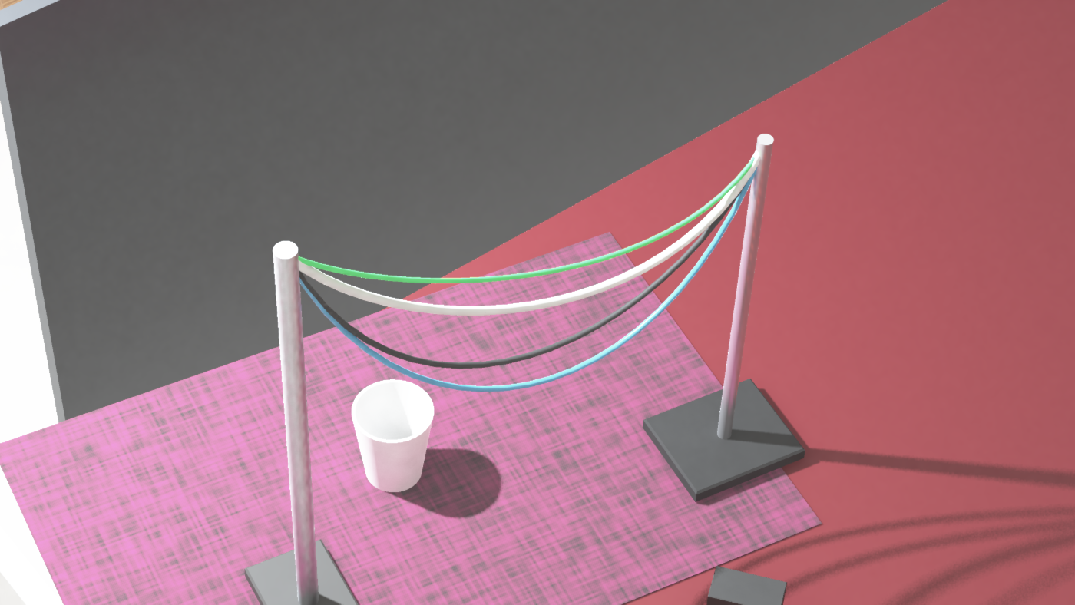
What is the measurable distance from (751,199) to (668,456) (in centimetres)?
31.9

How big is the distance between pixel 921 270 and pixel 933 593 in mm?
397

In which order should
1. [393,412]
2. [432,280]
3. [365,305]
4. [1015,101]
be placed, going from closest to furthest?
[432,280]
[393,412]
[1015,101]
[365,305]

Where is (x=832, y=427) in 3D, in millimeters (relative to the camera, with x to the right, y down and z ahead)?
(278, 118, 2253)

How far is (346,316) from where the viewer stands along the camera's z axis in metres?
2.842

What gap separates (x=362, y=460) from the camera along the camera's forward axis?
2176 mm

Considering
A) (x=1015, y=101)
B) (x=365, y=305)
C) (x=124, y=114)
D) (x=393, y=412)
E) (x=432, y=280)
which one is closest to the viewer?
(x=432, y=280)

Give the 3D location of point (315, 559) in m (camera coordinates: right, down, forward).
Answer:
(-0.189, 0.218, 2.032)

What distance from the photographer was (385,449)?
212.1cm

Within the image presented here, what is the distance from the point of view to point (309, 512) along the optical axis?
1.980 meters

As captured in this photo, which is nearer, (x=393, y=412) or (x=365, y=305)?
(x=393, y=412)

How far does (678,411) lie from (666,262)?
0.681 feet

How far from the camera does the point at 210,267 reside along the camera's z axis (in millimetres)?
2620

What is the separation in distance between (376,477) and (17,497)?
325mm

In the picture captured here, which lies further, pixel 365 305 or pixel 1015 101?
pixel 365 305

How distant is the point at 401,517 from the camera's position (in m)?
2.162

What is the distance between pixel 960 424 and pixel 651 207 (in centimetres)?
39.8

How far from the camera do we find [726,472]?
219.0 centimetres

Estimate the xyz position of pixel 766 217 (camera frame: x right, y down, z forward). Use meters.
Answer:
(0.234, -0.086, 2.438)

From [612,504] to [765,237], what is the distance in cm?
38.2

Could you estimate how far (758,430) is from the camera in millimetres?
2225

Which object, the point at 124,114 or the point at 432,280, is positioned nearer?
the point at 432,280

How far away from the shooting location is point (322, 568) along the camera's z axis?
2103 mm
